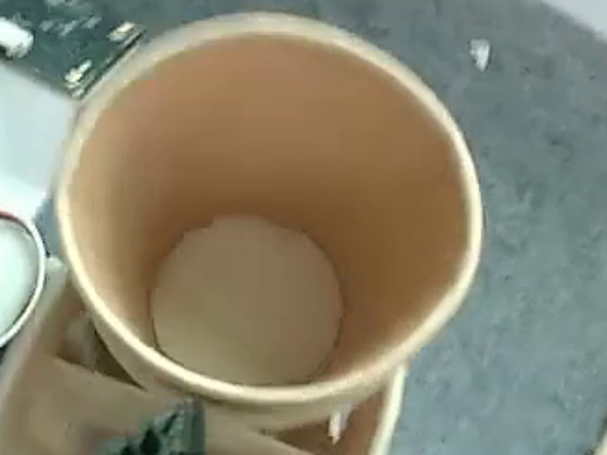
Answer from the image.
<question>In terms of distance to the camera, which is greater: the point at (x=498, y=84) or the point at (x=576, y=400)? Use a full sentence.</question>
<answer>As for the point at (x=498, y=84) and the point at (x=576, y=400), the farther away is the point at (x=498, y=84).</answer>
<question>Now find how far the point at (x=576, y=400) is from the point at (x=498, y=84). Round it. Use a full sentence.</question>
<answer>The point at (x=498, y=84) and the point at (x=576, y=400) are 0.15 m apart.</answer>
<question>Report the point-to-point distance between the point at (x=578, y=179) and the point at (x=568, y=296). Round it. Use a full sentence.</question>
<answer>The actual distance between the point at (x=578, y=179) and the point at (x=568, y=296) is close to 0.06 m.</answer>
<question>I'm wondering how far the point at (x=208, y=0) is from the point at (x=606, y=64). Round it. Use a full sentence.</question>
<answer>A string stretched from the point at (x=606, y=64) to the point at (x=208, y=0) would measure 0.19 m.</answer>
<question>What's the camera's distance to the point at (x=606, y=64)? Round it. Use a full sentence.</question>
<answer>From the look of it, the point at (x=606, y=64) is 0.41 m from the camera.</answer>
